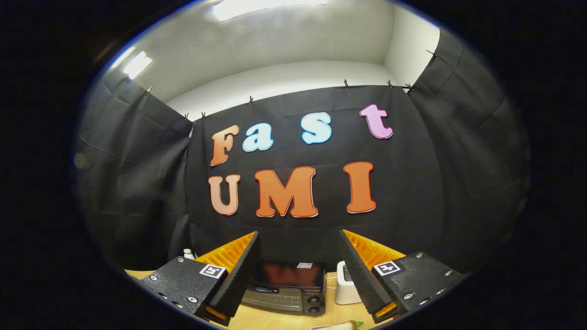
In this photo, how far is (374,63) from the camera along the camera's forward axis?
5.019 feet

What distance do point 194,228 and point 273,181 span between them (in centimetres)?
74.9

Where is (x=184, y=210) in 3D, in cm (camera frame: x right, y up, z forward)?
(-81.2, -37.7, 88.2)

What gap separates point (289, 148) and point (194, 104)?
189.2 centimetres

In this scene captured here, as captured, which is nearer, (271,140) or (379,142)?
(379,142)

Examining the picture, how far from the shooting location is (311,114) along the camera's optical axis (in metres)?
0.909

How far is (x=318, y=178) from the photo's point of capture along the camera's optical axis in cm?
76.8

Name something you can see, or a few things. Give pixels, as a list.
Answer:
- dark toaster oven [288,288]
- wooden table [272,321]
- small white appliance [346,289]
- sandwich [340,328]
- small white bottle [188,254]

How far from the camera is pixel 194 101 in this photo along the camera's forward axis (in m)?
1.758

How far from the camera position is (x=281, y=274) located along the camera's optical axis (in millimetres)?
382

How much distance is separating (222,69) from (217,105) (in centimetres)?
78.6

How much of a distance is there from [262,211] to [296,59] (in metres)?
2.202

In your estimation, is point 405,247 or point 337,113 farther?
point 337,113

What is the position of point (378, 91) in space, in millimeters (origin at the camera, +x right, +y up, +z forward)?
(594, 606, 856)

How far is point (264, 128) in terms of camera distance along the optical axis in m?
0.963

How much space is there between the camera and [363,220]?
64.3 cm

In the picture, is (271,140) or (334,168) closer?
(334,168)

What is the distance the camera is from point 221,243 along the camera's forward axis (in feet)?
2.568
